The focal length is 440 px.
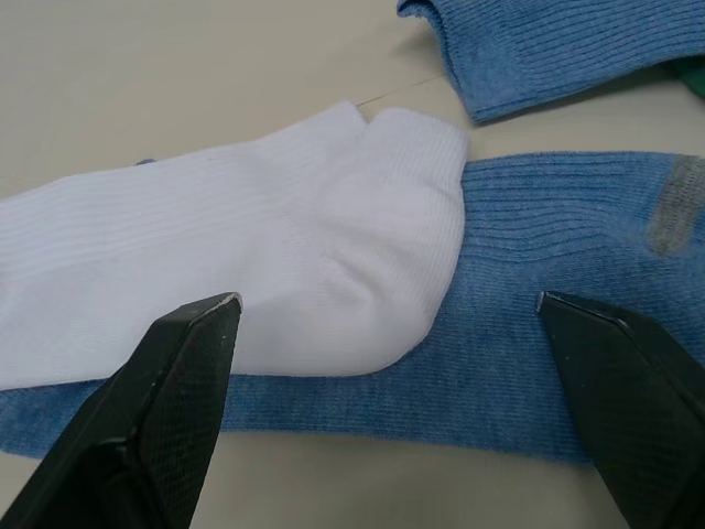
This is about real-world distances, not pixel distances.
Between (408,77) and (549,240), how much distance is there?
0.09 meters

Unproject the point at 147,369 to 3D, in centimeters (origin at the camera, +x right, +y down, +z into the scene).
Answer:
(-3.1, 1.6, 6.5)

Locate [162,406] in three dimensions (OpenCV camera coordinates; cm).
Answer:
(-2.7, 2.0, 6.2)

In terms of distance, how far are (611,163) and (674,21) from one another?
5.2 centimetres

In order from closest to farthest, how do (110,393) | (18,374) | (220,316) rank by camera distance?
1. (110,393)
2. (220,316)
3. (18,374)

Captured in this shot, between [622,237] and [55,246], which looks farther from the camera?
[55,246]

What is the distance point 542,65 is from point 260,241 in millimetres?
104

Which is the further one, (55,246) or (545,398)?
(55,246)

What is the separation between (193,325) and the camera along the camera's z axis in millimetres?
75

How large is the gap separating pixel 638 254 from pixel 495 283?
0.03 m

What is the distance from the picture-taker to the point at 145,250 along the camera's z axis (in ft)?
0.46

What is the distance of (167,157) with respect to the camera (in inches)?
6.71

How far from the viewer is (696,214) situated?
0.319 feet

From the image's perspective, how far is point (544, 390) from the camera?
3.65 inches

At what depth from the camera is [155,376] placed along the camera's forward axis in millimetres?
63

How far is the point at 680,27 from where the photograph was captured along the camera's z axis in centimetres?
12.1

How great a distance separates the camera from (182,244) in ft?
0.45

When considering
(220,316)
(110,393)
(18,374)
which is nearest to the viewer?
(110,393)

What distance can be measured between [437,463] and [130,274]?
105 mm

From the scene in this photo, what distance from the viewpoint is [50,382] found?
112 millimetres

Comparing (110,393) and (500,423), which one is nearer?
(110,393)

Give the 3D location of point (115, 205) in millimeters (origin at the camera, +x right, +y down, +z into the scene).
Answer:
(-83, -20, 151)

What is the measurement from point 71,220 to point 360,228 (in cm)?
10.8
